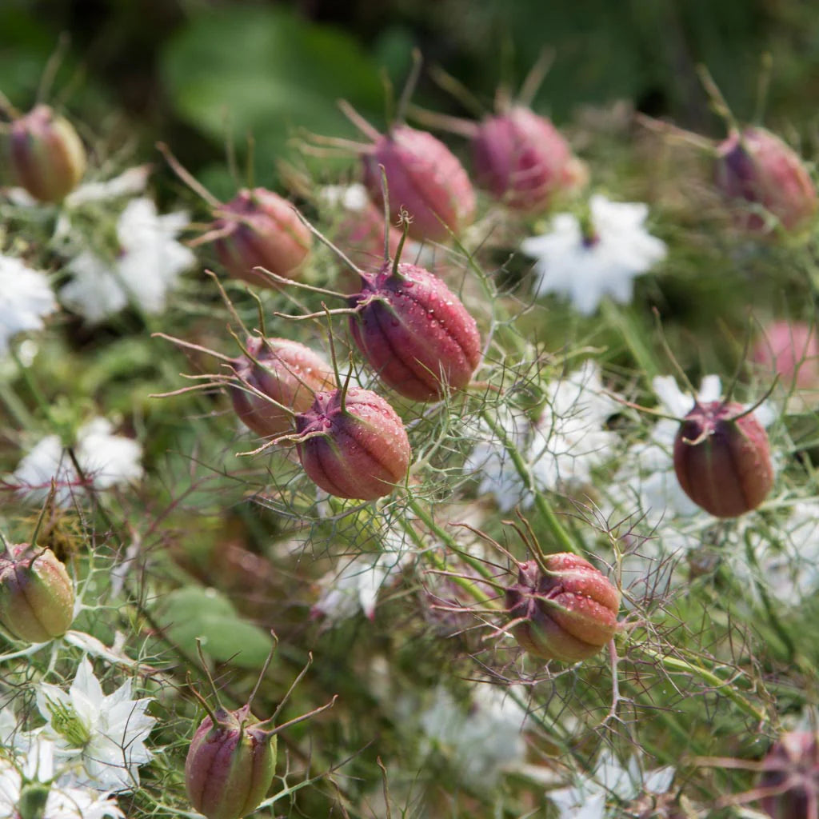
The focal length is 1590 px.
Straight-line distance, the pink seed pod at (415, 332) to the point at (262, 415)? 32 mm or so.
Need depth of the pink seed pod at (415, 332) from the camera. Roughly 278 mm.
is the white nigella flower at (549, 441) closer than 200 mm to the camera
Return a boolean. false
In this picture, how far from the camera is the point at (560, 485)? The camera is 321 mm from the point at (560, 485).
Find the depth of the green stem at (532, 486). Its depth is about 286 mm.
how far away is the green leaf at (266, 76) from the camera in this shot The depth is 570 mm.
